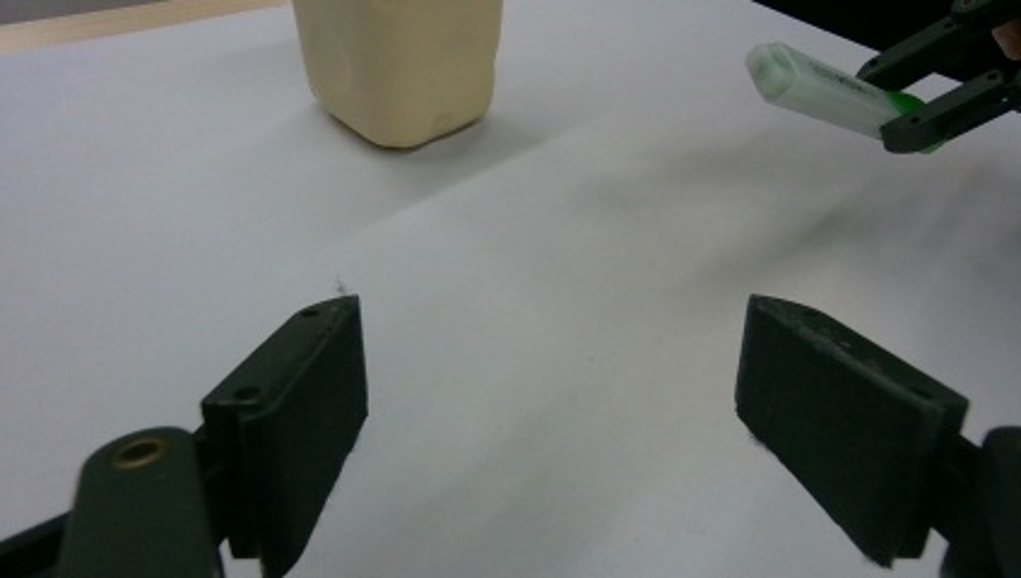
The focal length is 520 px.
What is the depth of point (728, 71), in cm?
39.7
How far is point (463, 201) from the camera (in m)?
0.258
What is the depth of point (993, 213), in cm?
30.5
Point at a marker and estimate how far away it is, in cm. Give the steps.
Pixel: (798, 83)
Edges: (819, 119), (839, 70)
Size in pixels = sqrt((839 - 819)**2 + (119 - 70)**2) = 53 px
True size ~ 2.1 cm
Distance from the camera = focal length * true size / size in pixels = 520 * 2.1 / 53 = 20.6 cm
